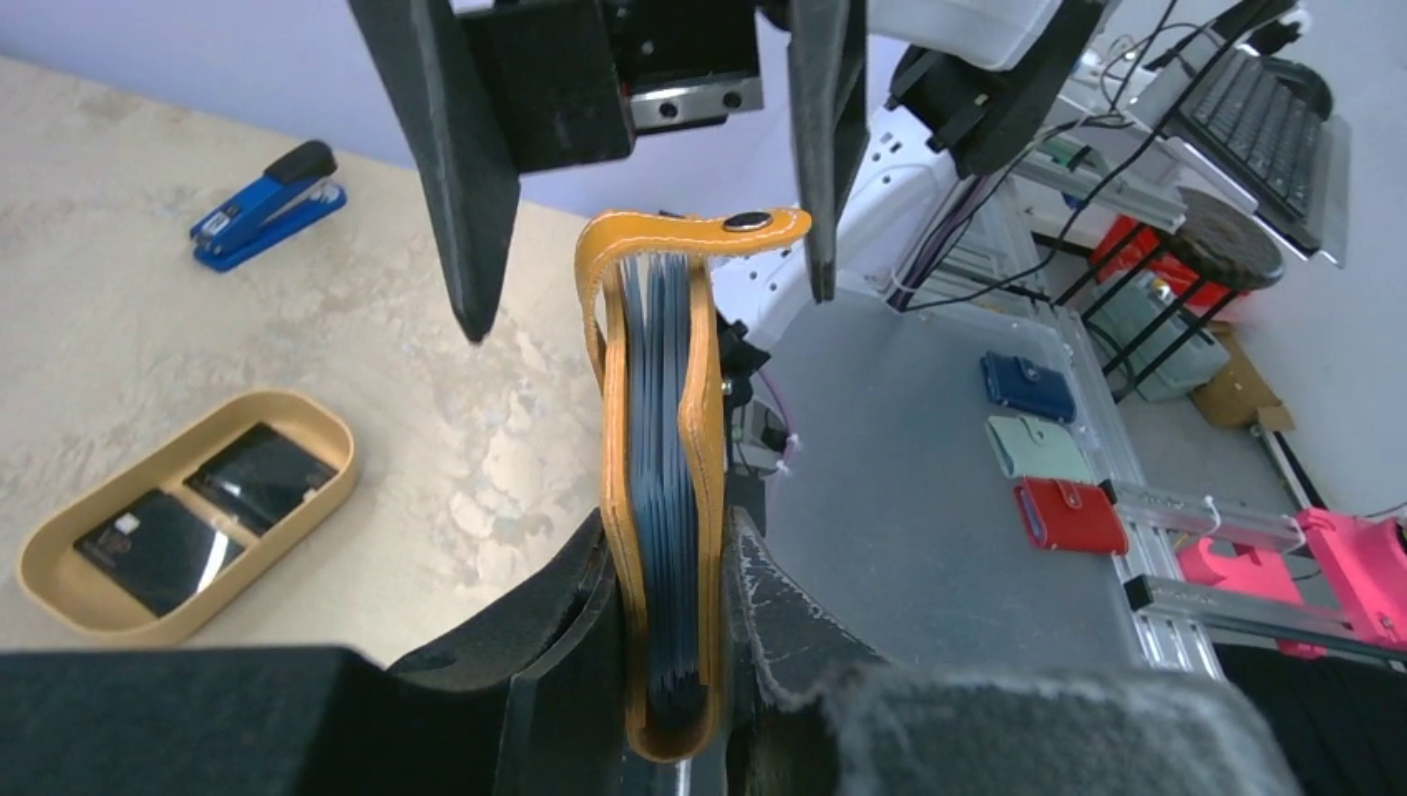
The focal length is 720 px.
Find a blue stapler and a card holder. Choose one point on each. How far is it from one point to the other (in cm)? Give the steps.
Blue stapler: at (291, 198), depth ~ 64.7 cm
Card holder: at (1027, 388), depth ~ 84.1 cm
Gap in the image plane ~ 77.7 cm
Depth gap = 84.1 - 64.7 = 19.4 cm
Total distance = sqrt(gap in the image plane**2 + depth gap**2) = sqrt(77.7**2 + 19.4**2) = 80.1 cm
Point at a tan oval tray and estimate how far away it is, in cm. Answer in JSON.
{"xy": [65, 584], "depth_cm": 42.7}
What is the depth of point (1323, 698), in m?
0.792
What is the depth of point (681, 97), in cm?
21.7
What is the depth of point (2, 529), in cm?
44.8
